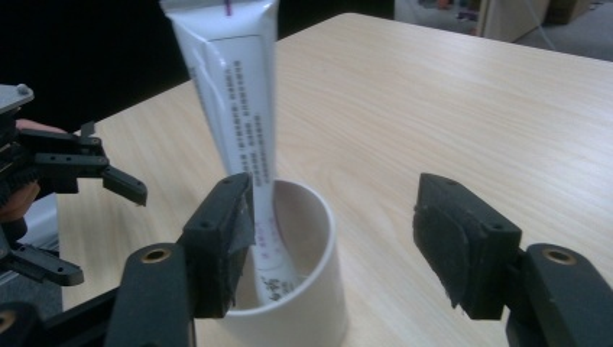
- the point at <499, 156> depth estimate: 11.2in
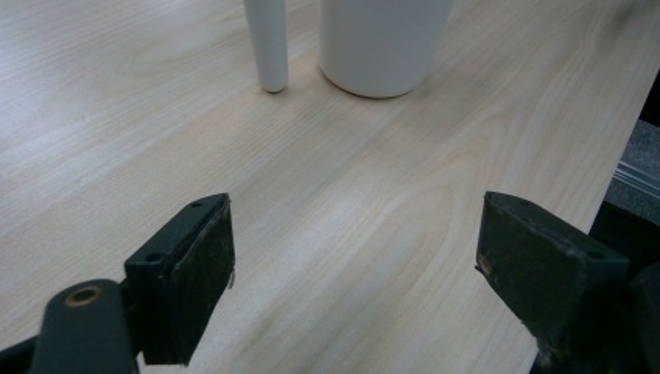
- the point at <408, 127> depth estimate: 7.6in
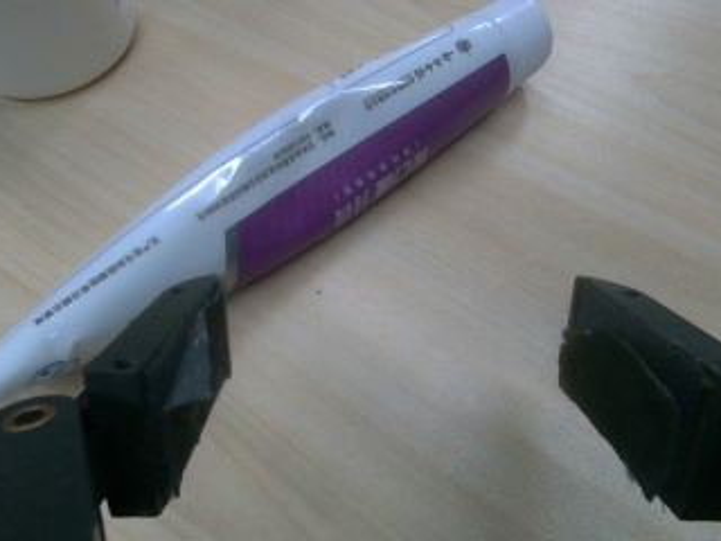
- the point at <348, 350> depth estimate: 5.4in
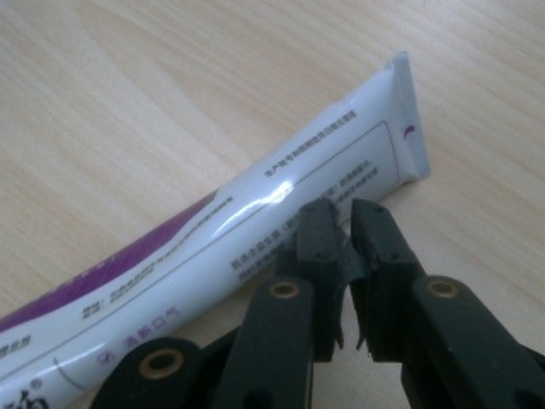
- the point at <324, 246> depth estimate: 3.2in
